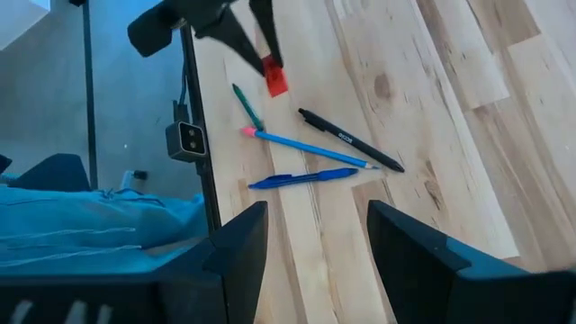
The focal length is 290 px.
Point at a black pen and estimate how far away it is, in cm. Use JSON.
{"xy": [319, 122], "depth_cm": 35.6}
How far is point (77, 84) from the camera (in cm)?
199.8
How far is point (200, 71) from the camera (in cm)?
45.2
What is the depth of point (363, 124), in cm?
33.8
